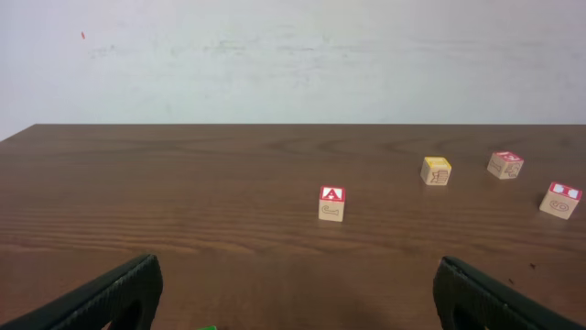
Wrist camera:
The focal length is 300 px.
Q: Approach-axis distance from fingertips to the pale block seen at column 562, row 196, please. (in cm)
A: Approximately 23.1 centimetres.
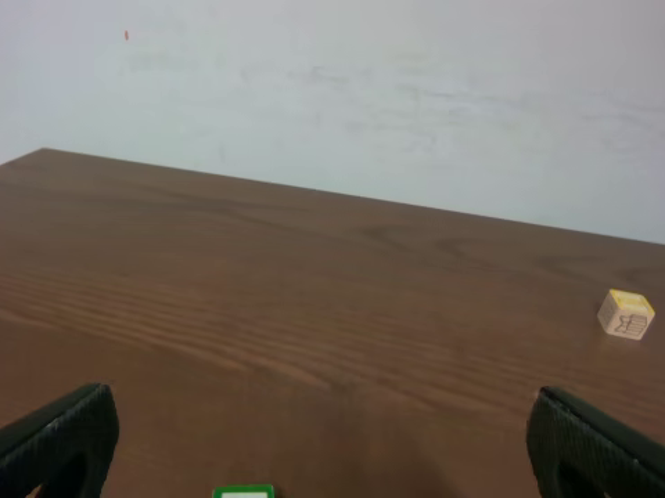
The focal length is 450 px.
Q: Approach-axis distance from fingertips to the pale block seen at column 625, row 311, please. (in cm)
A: Approximately 25.3 centimetres.
